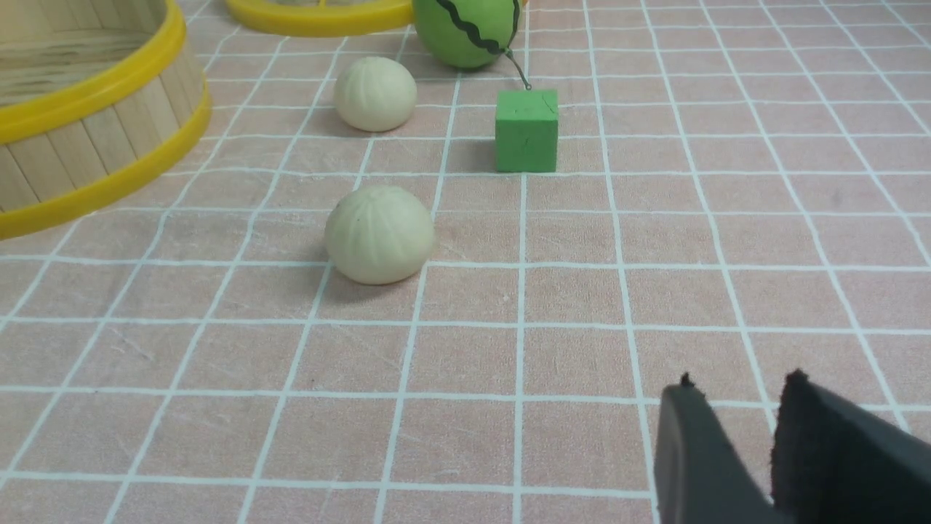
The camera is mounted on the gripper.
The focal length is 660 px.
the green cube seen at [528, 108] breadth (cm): 4
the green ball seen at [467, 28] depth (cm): 45
